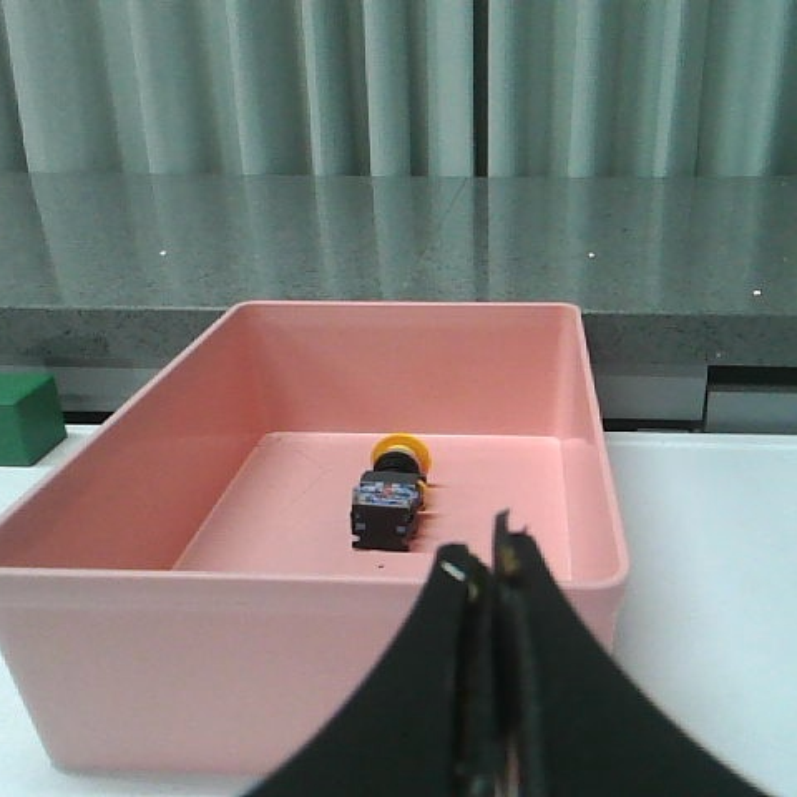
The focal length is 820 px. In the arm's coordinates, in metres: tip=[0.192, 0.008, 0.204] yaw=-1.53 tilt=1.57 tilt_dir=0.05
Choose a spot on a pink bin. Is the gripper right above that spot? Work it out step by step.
Pink bin: at (181, 601)
Going straight down, the gripper lands: below the picture
Gap right in the picture ≈ -0.110 m
Gap up in the picture ≈ 0.141 m
Picture right, in the arm's axes = (cos(yaw), sin(yaw)) = (cos(-1.53), sin(-1.53)) = (0.041, -0.999)
Picture up, in the arm's axes = (-sin(yaw), cos(yaw)) = (0.999, 0.041)
Move = gap right × picture right + gap up × picture up = -0.110 × (0.041, -0.999) + 0.141 × (0.999, 0.041) = (0.136, 0.116) m
Goal = tip + move = (0.192, 0.008) + (0.136, 0.116) = (0.328, 0.124) m
Length of the move = √(0.136² + 0.116²) = 0.179 m
Lined up (within 0.02 m)? 0.179 ≥ 0.02, so no
